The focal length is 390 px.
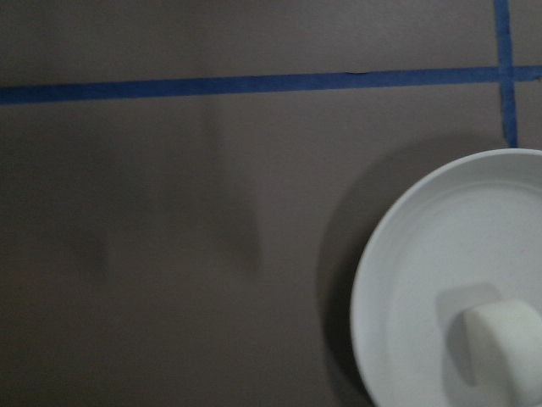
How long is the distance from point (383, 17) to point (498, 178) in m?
0.12

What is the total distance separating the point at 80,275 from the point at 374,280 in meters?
0.18

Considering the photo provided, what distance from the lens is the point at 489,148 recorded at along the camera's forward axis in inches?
10.09

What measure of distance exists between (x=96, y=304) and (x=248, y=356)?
9.8cm

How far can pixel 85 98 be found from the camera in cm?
23.7

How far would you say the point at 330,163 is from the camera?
0.816 ft

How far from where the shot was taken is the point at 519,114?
0.26 m

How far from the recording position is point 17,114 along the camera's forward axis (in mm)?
234

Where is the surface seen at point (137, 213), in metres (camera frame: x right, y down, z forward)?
(-0.081, 0.005, 0.239)

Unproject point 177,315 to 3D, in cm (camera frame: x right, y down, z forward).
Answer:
(-5.8, 6.7, 24.2)

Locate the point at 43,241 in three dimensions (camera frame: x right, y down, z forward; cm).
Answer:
(-13.7, 2.1, 23.6)

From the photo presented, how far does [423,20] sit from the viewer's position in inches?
10.01

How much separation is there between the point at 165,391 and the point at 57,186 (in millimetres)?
140

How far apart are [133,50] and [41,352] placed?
0.19m

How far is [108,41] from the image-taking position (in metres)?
0.24

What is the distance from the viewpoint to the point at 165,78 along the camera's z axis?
0.24 m

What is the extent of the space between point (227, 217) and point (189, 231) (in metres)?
0.03

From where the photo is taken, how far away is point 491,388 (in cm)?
23.2
